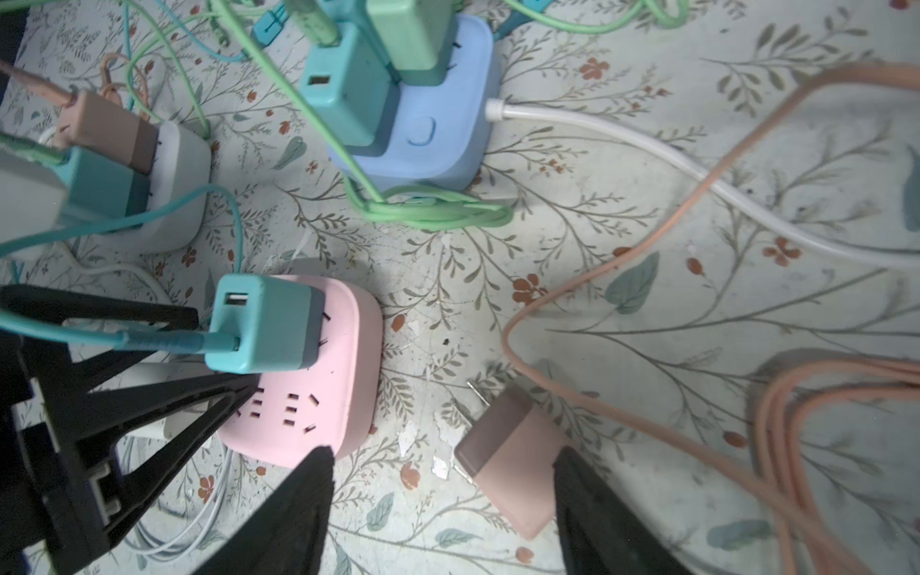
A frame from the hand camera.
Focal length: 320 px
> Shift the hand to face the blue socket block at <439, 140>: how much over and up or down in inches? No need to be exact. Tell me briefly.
Just 0 inches left and 3 inches up.
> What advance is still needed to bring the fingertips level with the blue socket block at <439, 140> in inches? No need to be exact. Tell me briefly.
5 inches or so.
